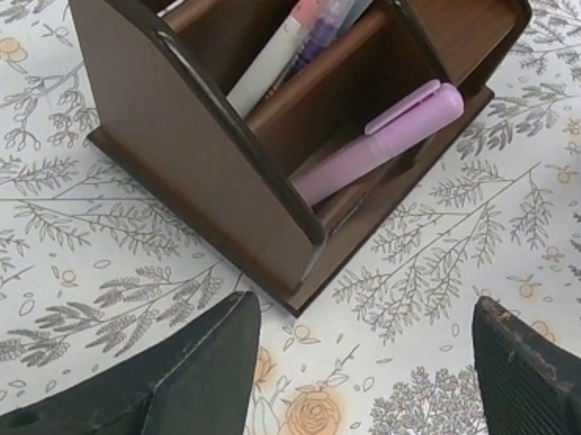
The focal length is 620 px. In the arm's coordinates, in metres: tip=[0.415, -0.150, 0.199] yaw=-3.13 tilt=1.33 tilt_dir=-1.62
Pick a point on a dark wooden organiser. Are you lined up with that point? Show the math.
Dark wooden organiser: pixel (450, 13)
Spot straight below the gripper: (273, 418)
Gap right in the image ≈ 0.064 m
Gap up in the image ≈ 0.190 m
Image right, in the arm's axes = (cos(yaw), sin(yaw)) = (cos(-3.13), sin(-3.13)) = (-1.000, -0.012)
Image up, in the arm's axes = (-sin(yaw), cos(yaw)) = (0.012, -1.000)
Move = gap right · image right + gap up · image up = 0.064 · (-1.000, -0.012) + 0.190 · (0.012, -1.000) = (-0.062, -0.191) m
Target = tip + move = (0.415, -0.150) + (-0.062, -0.191) = (0.353, -0.341) m
Length of the move = √((-0.062)² + (-0.191)²) = 0.201 m
Lined up (within 0.02 m)? 0.201 ≥ 0.02, so no
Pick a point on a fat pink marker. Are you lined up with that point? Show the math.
Fat pink marker: pixel (433, 107)
Spot straight below the gripper: (273, 418)
Gap right in the image ≈ 0.048 m
Gap up in the image ≈ 0.119 m
Image right, in the arm's axes = (cos(yaw), sin(yaw)) = (cos(-3.13), sin(-3.13)) = (-1.000, -0.012)
Image up, in the arm's axes = (-sin(yaw), cos(yaw)) = (0.012, -1.000)
Move = gap right · image right + gap up · image up = 0.048 · (-1.000, -0.012) + 0.119 · (0.012, -1.000) = (-0.047, -0.120) m
Target = tip + move = (0.415, -0.150) + (-0.047, -0.120) = (0.368, -0.270) m
Length of the move = √((-0.047)² + (-0.120)²) = 0.129 m
Lined up (within 0.02 m)? 0.129 ≥ 0.02, so no
